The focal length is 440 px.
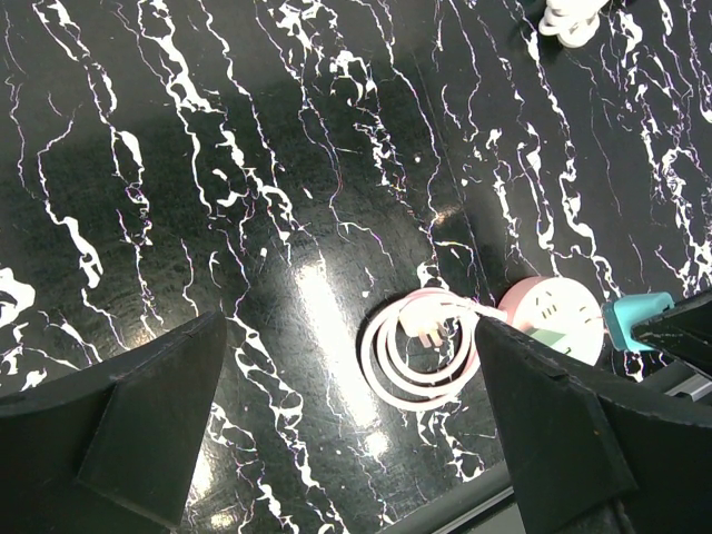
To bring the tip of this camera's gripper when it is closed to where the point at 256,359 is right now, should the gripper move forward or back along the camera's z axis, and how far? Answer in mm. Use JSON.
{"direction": "forward", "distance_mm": 190}

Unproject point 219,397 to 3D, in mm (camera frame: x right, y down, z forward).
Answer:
(-106, 97, 331)

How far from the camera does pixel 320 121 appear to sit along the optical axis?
35.4cm

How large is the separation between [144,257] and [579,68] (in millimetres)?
438

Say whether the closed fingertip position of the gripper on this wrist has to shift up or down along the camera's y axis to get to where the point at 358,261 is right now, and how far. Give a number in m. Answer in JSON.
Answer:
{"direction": "up", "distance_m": 0.027}

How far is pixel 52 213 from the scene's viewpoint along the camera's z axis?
0.300 meters

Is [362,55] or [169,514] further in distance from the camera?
[362,55]

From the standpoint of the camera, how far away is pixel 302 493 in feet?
1.146

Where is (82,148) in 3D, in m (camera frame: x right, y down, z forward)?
(-0.196, -0.087, 0.305)

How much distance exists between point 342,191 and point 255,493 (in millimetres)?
251

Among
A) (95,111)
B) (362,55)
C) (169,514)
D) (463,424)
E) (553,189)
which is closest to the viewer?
(169,514)

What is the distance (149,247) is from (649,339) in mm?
378

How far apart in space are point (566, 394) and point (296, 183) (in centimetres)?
29.2

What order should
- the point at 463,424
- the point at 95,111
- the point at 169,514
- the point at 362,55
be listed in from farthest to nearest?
the point at 463,424, the point at 362,55, the point at 95,111, the point at 169,514

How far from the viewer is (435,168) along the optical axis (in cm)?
38.3

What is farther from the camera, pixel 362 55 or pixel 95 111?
pixel 362 55

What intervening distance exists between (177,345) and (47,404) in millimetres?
40

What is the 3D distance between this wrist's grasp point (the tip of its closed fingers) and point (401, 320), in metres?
0.219

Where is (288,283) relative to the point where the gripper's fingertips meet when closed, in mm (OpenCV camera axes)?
(-53, -10, 197)

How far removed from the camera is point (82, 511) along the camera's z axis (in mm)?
73

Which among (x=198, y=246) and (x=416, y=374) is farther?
(x=416, y=374)

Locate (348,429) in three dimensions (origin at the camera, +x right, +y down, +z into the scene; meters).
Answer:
(-0.007, 0.132, 0.360)

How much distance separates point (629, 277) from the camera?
44.5 cm

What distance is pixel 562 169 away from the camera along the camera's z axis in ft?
1.382

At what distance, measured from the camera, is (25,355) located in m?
0.295

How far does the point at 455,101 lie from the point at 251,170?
0.632ft

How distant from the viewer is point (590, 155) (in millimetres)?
431
